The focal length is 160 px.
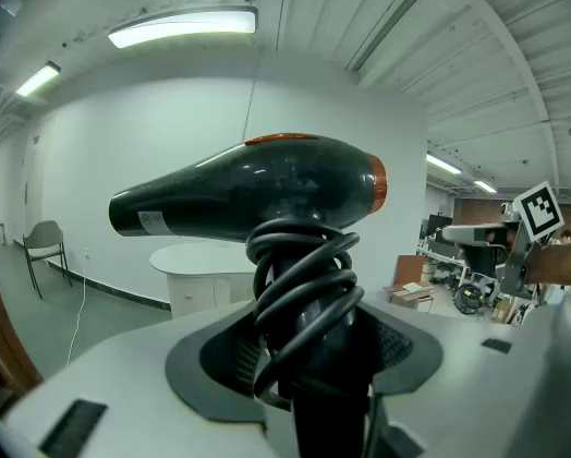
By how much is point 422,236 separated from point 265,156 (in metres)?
5.22

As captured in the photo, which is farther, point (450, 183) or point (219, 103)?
point (450, 183)

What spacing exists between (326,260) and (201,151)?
1.46 m

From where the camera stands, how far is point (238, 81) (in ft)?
3.69

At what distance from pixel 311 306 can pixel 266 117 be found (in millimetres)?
1489

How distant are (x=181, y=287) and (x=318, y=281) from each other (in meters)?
0.95

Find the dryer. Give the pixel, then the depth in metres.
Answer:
(243,188), 0.109 metres

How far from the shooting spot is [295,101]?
1205mm

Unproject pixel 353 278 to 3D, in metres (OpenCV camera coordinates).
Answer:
(0.041, 0.031, 0.094)

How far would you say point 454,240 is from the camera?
192 mm

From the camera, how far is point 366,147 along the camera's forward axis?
52.28 inches

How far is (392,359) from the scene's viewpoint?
5.9 cm

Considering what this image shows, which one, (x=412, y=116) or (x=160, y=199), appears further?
(x=412, y=116)

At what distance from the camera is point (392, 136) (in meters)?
1.33

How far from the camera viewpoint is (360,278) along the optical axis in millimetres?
1505

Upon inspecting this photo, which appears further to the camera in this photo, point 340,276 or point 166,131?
point 166,131

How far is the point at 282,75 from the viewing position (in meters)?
1.15

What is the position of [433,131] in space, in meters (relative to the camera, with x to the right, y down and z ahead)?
(2.315, -1.571, 1.757)
